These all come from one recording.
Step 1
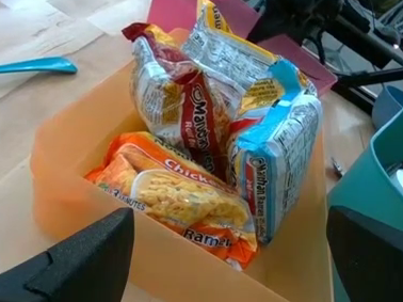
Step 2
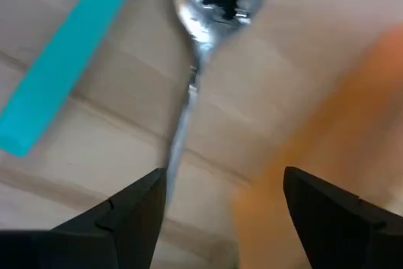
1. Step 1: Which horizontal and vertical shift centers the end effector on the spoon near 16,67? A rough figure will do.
left by 17 centimeters, up by 3 centimeters
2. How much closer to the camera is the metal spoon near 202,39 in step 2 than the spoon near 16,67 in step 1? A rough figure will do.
16 centimeters
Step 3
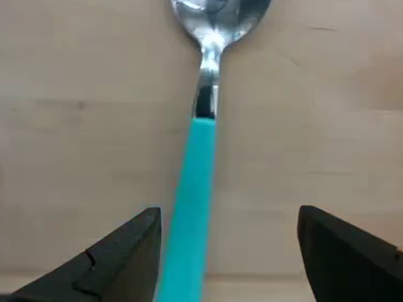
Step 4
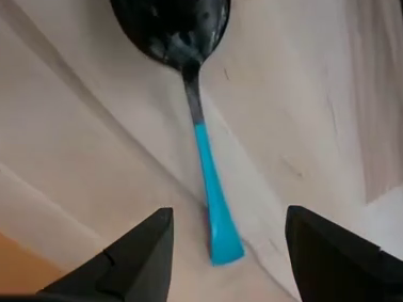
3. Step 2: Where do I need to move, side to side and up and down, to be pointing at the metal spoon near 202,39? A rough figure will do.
left by 1 centimeter, up by 6 centimeters
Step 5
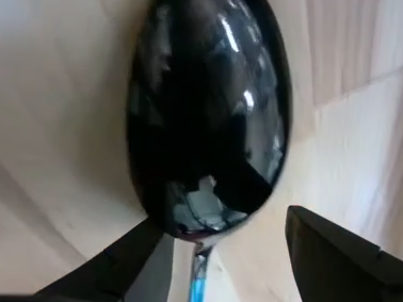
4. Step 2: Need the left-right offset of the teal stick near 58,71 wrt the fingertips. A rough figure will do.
left by 8 centimeters
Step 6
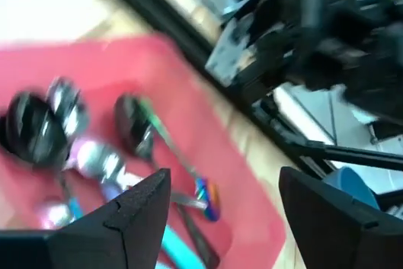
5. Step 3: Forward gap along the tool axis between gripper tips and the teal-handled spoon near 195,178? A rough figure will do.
4 centimeters
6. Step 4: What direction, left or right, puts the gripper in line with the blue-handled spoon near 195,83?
left
